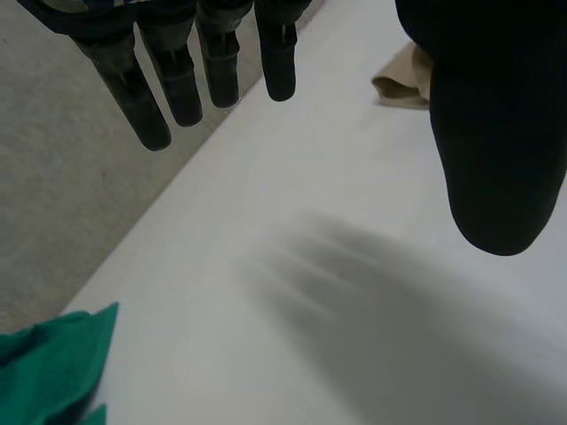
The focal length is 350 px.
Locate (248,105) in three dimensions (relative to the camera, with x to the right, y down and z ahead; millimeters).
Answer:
(-68, -209, 663)

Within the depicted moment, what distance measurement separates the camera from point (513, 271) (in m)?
0.179

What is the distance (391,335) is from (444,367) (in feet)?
0.110

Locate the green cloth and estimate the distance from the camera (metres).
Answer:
(53, 363), 0.382 metres

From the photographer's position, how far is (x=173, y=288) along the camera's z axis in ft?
1.309

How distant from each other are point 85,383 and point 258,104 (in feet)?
1.606

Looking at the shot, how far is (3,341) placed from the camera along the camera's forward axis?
15.23 inches

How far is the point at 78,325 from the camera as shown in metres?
0.434

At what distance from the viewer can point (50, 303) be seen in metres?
0.615

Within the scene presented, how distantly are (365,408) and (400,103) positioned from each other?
0.269m

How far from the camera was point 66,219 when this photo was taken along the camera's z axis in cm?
60.2

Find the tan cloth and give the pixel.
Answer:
(403, 80)

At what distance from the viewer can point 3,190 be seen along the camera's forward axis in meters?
0.549

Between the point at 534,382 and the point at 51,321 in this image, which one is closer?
the point at 534,382

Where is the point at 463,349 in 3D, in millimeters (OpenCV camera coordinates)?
(89, 67, 171)

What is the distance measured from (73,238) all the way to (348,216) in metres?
0.541

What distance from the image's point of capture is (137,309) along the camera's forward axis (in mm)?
424

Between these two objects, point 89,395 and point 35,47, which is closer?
point 89,395
